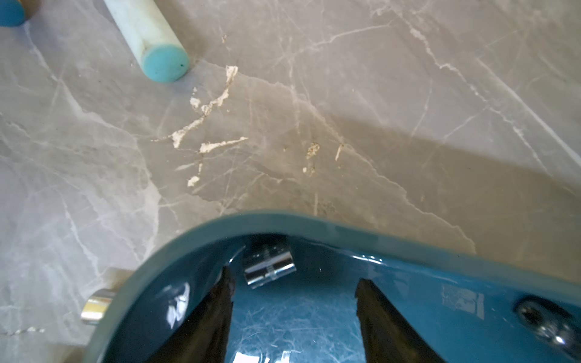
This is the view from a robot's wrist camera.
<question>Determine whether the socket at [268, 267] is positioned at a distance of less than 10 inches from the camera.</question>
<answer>Yep</answer>
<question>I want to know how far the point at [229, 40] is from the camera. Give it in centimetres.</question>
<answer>13.0 centimetres</answer>
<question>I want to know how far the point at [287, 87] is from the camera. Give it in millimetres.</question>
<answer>129 millimetres</answer>
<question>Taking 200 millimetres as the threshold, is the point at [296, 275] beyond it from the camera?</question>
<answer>Nope</answer>
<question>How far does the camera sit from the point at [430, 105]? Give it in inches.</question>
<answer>5.1 inches</answer>
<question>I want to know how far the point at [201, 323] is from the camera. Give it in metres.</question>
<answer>0.071 metres</answer>
